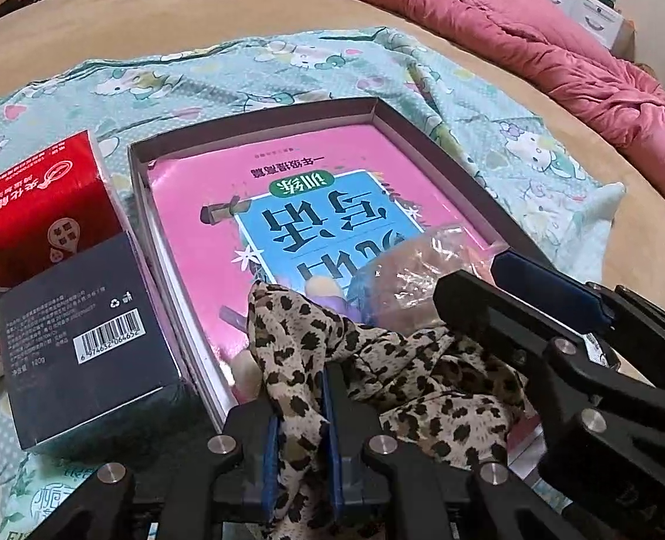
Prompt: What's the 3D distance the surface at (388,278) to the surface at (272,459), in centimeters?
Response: about 11.1 cm

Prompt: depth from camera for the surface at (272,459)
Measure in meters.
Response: about 0.075 m

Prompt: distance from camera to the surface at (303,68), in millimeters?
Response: about 396 mm

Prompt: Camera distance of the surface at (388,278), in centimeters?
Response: about 17.0 cm

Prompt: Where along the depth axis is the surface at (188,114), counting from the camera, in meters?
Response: about 0.311 m

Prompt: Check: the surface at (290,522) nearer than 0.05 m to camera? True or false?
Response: false

